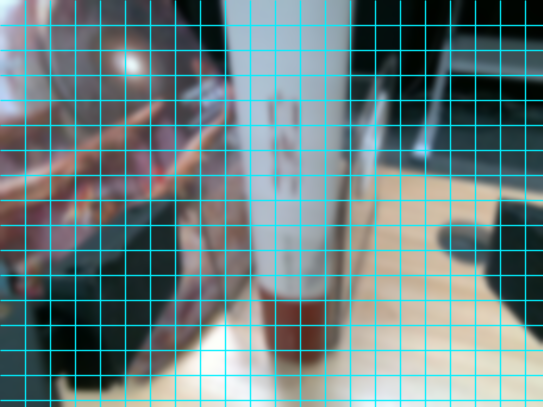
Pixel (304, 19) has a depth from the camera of 0.11 m.
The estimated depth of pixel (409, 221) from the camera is 0.32 m.
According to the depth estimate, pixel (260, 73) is 0.12 m from the camera.
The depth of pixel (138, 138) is 0.24 m.
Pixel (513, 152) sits 1.44 m from the camera.
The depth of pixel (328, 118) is 0.13 m.
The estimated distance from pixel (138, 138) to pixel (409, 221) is 0.23 m.
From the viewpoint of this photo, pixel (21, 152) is 0.20 m away.
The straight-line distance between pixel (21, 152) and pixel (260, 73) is 0.15 m.
